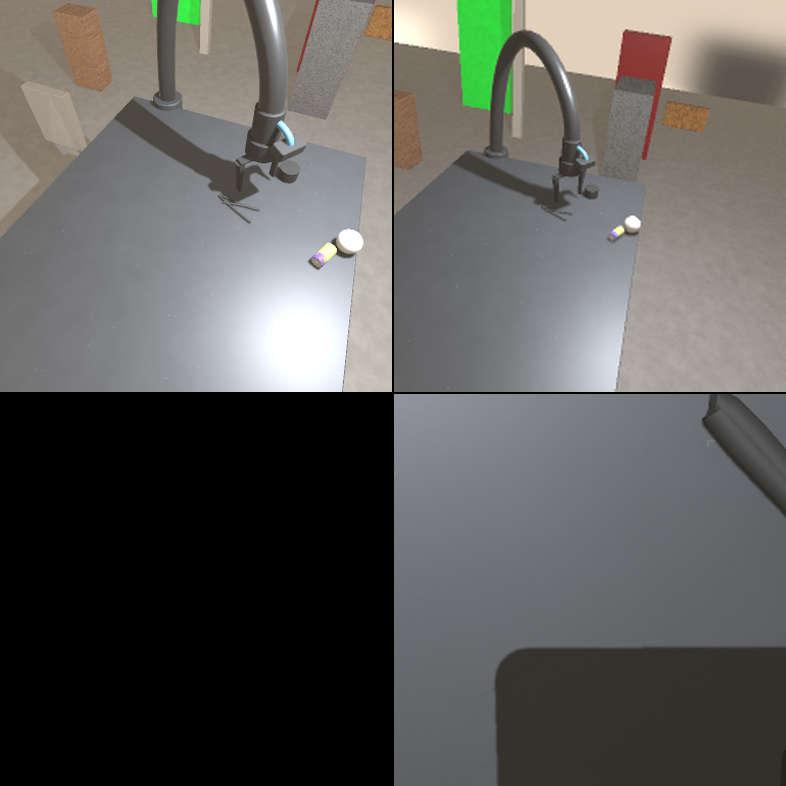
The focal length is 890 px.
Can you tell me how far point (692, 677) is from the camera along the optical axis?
0.167 metres

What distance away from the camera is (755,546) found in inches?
6.46

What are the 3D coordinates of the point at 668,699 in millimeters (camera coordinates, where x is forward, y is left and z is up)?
(168, -14, -20)

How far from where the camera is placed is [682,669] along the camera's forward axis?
16.7cm

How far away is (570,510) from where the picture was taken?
6.29 inches

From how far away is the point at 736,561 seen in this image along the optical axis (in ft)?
0.539

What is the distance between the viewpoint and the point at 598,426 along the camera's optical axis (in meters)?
0.158

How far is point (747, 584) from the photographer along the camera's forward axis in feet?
0.542

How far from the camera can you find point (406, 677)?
162mm

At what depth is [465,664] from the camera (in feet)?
0.534
